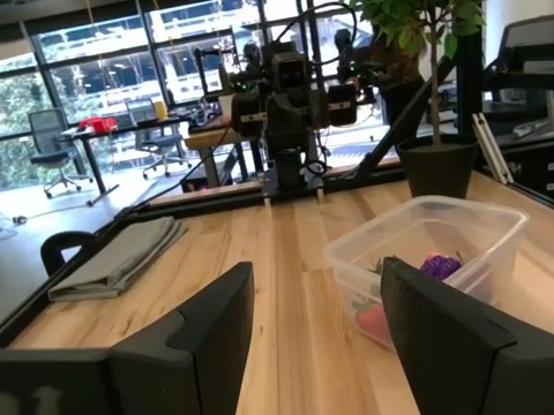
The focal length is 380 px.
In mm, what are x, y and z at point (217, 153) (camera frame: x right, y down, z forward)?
(-392, -354, 2480)

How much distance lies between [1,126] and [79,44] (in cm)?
135.2

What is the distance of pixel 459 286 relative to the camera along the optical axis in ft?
0.900

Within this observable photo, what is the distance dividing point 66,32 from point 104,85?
65.7cm

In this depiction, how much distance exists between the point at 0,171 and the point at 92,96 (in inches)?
58.73

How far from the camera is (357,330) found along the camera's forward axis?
1.181ft

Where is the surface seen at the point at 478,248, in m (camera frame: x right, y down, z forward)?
(0.208, 0.042, 0.382)

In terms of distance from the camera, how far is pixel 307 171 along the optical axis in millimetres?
818

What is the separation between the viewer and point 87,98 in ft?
14.342

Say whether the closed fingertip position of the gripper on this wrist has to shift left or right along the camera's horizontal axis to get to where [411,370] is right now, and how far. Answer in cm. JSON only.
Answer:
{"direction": "right", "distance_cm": 2.0}

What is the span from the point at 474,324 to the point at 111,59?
16.150ft

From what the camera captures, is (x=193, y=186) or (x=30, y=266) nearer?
(x=193, y=186)

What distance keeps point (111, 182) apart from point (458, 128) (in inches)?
175.32

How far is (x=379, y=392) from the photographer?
28.8cm

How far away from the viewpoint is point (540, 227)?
0.474 metres

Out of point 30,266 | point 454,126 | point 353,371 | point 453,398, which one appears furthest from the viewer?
point 30,266

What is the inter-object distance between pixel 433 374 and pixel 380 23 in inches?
23.16

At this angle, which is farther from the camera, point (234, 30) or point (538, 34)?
point (234, 30)

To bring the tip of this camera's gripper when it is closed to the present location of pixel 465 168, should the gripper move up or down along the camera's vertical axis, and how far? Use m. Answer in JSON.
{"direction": "up", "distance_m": 0.079}

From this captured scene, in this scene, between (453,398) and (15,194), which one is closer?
(453,398)

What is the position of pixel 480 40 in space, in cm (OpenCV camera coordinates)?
(36.5, -29.9, 66.4)

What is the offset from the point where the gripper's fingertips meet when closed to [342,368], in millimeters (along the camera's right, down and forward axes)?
(45, 118, 209)

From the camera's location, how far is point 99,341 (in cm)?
41.9

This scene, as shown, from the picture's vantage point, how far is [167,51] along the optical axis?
423.3cm

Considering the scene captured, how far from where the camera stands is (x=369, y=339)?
346 millimetres

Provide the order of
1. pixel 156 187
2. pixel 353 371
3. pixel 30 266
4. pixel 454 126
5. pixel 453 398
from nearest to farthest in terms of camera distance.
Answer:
pixel 453 398 < pixel 353 371 < pixel 454 126 < pixel 30 266 < pixel 156 187

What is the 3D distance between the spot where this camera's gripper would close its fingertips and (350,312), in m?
0.273
